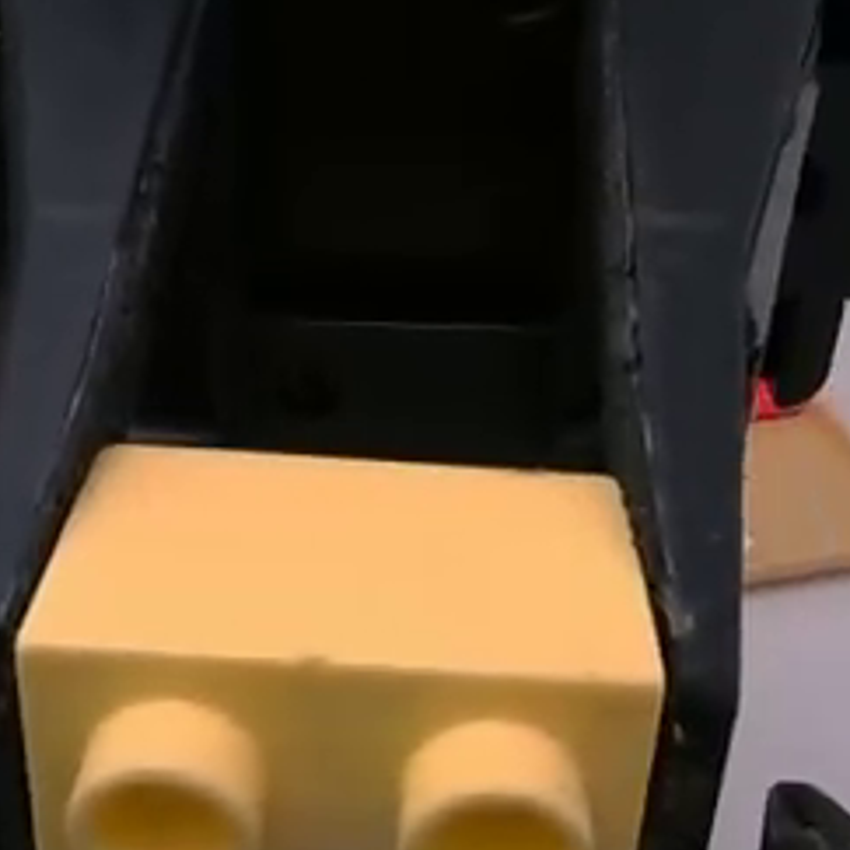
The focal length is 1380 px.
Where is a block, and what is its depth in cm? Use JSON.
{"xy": [344, 697], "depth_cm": 6.4}
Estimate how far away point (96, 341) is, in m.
0.08
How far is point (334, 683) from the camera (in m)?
0.06
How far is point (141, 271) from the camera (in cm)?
8.7
